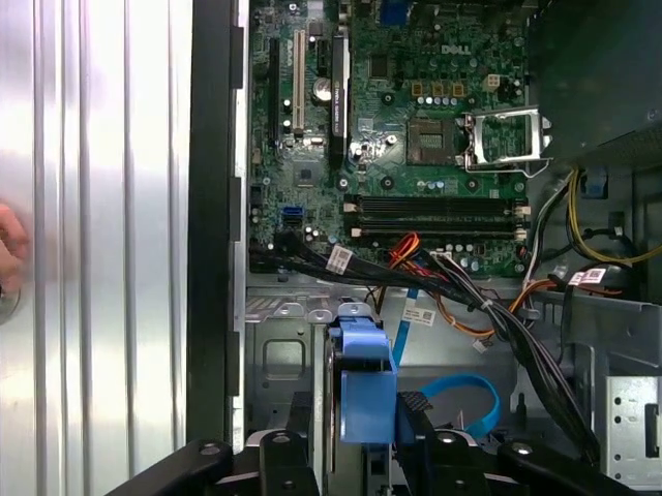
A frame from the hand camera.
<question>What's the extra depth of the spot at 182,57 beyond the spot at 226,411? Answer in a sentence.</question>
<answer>The gap is 17.3 centimeters.</answer>
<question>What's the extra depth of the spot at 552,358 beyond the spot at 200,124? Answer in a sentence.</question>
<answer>The gap is 9.3 centimeters.</answer>
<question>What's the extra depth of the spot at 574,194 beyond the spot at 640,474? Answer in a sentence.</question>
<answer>The gap is 12.8 centimeters.</answer>
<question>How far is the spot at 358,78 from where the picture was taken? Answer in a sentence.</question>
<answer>I'd estimate 36.1 centimeters.</answer>
